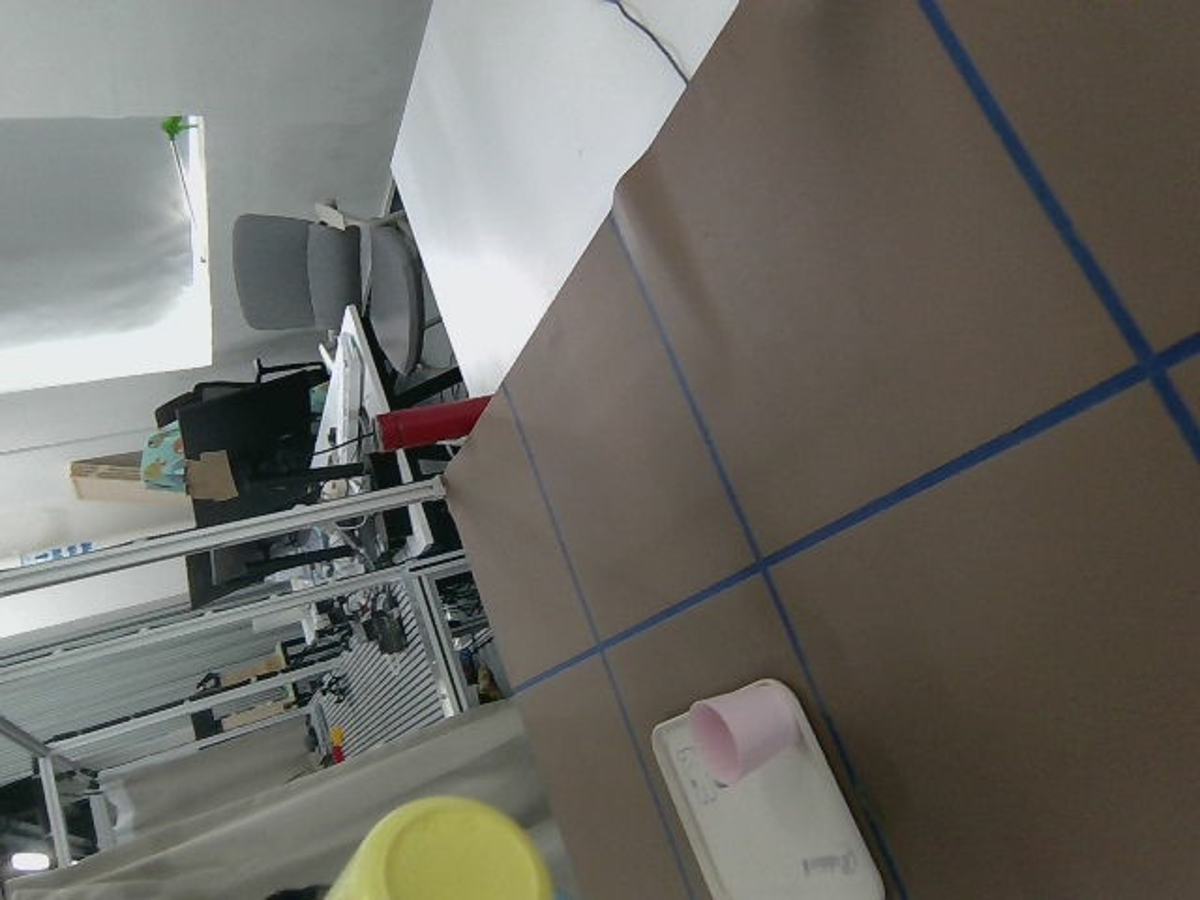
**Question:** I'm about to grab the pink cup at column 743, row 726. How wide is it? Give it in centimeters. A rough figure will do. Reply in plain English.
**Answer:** The span of the pink cup at column 743, row 726 from edge to edge is 7 cm.

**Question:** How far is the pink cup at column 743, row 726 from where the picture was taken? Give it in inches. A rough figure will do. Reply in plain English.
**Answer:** The pink cup at column 743, row 726 lies at roughly 30 in from the camera.

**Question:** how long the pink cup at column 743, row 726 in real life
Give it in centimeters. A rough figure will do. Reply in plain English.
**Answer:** Measured along its longest side, the pink cup at column 743, row 726 is about 10 cm.

